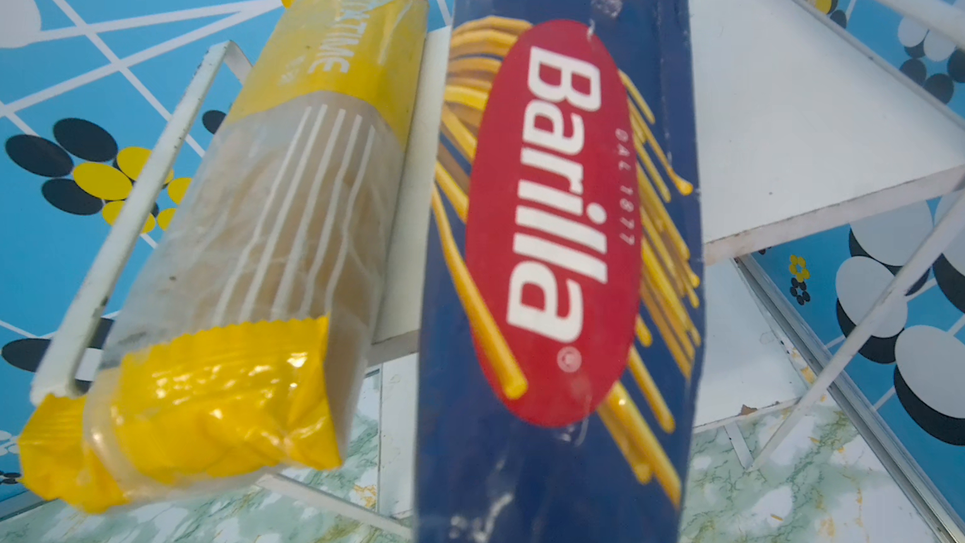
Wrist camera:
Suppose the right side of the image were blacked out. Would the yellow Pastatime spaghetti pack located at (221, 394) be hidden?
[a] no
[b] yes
a
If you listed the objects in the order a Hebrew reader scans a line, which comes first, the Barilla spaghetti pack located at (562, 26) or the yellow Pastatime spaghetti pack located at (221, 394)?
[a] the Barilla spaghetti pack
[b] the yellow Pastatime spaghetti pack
a
